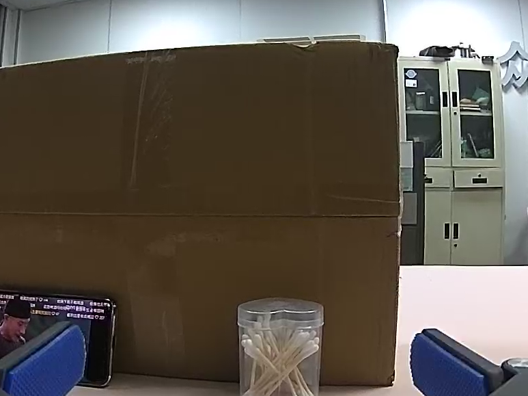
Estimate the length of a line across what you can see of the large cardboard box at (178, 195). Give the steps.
True size ~ 28.1 cm
Opposite edges: (178, 50), (178, 377)
Size in pixels = 377 - 50 = 327 px
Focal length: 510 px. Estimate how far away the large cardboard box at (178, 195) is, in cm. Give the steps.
Distance = focal length * true size / size in pixels = 510 * 28.1 / 327 = 43.8 cm
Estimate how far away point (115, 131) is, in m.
0.42
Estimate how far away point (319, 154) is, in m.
0.40
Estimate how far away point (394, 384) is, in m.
0.41
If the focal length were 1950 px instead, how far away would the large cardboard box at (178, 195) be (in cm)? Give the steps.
Distance = focal length * true size / size in pixels = 1950 * 28.1 / 327 = 167.6 cm
